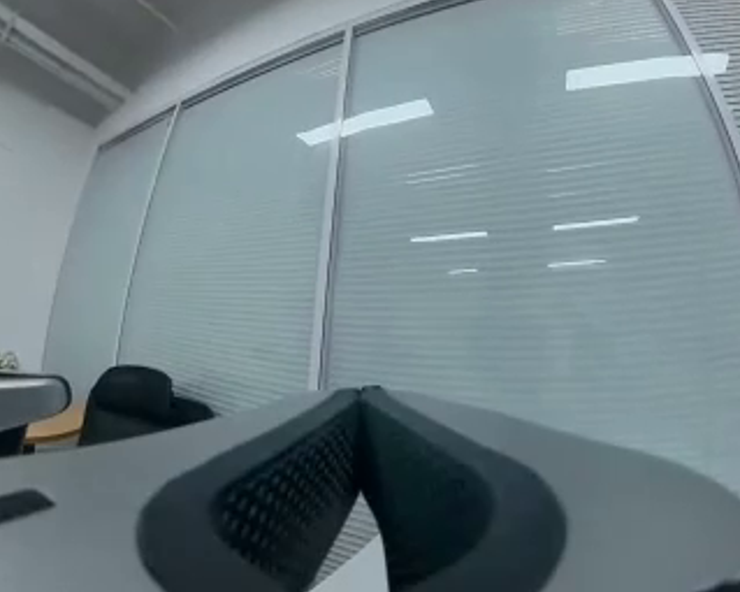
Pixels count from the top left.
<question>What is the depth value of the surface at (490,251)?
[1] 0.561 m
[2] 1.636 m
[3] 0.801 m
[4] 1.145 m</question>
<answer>3</answer>
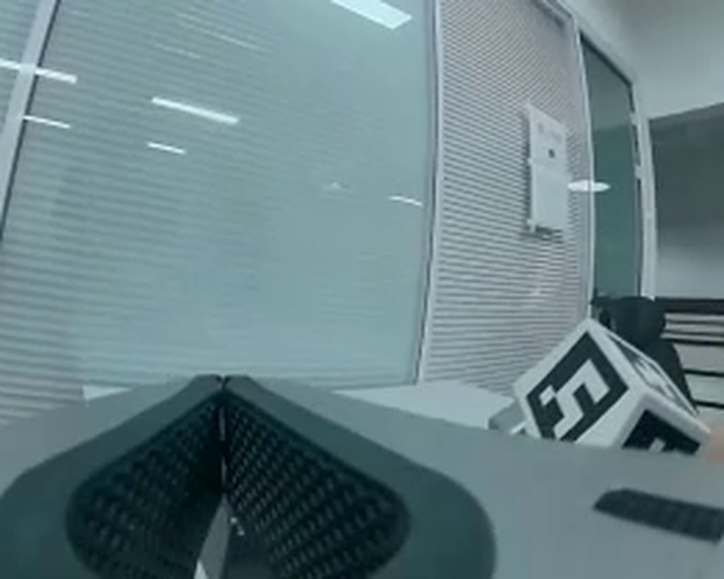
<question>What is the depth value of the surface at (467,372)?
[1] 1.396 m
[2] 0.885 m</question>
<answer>1</answer>
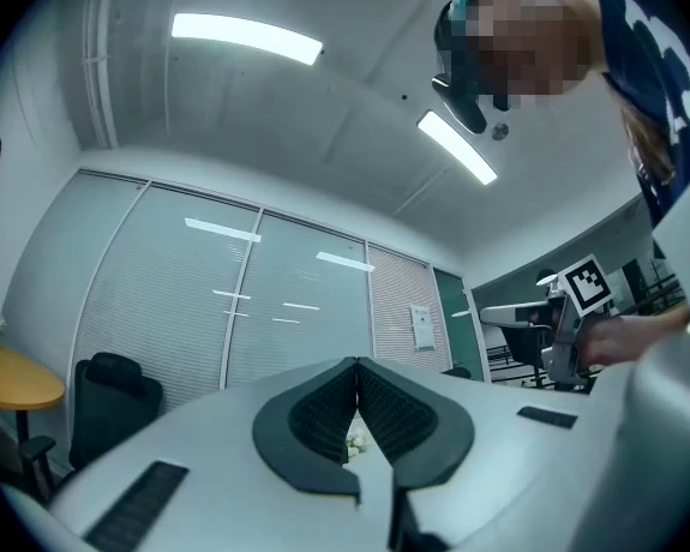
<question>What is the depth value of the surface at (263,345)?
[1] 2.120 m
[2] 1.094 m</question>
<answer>2</answer>
